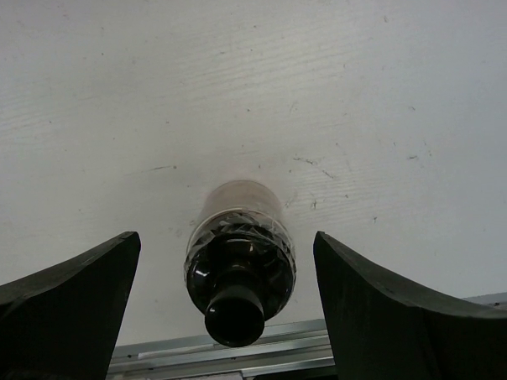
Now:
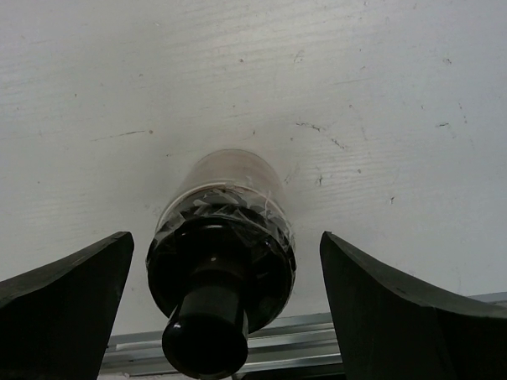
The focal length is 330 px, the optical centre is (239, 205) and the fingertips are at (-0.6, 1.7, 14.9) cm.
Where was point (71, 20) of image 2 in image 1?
[113, 81]
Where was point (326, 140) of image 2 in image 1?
[318, 171]
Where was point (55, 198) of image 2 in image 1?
[93, 223]
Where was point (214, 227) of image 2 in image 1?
[236, 240]
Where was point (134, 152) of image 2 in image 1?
[161, 184]
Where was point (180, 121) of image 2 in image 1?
[199, 158]
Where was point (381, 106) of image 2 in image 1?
[361, 143]
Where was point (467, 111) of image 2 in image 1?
[430, 146]
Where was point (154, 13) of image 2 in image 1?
[179, 75]
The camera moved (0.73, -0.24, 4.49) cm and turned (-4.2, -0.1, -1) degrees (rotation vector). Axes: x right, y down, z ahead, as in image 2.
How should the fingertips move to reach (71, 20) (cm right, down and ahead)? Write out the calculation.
In image 1: (113, 81)
Lens distortion: small
Without the rotation = (113, 81) rotated by (4.2, 0.1, 1) degrees = (112, 50)
Parallax in x = 112 - 71 = 41 px
Pixels from centre = 112 - 239 = -127 px
Depth = (focal length * move right - pixels from centre * move ahead) / parallax = (330 * 0.73 - (-127) * 4.49) / 41 = (240.9 - (-570.23)) / 41 = 811.13 / 41 = 19.8 cm
Right of the camera: about -10.2 cm
Down from the camera: about -11.3 cm
Offset = (right, down, depth) - fingertips = (-10.2, -11.3, 19.8) - (-0.6, 1.7, 14.9) = (-9.6, -13.0, 4.9) cm
If I closed now, would that point be between the fingertips? no
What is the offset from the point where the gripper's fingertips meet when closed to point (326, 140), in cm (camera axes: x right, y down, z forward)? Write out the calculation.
In image 1: (318, 171)
Lens distortion: small
Without the rotation = (318, 171) rotated by (4.2, 0.1, 1) degrees = (320, 148)
Parallax in y = 148 - 140 = 8 px, too small to triangulate
Estimated depth: about 21.0 cm
Right of the camera = (x - centre x) * depth / focal length = (326 - 239) * 21.0 / 330 = 5.5 cm
Down from the camera = (y - centre y) * depth / focal length = (140 - 205) * 21.0 / 330 = -4.1 cm
Offset = (right, down, depth) - fingertips = (5.5, -4.1, 21.0) - (-0.6, 1.7, 14.9) = (6.1, -5.8, 6.1) cm
If I closed now, would that point be between the fingertips? no
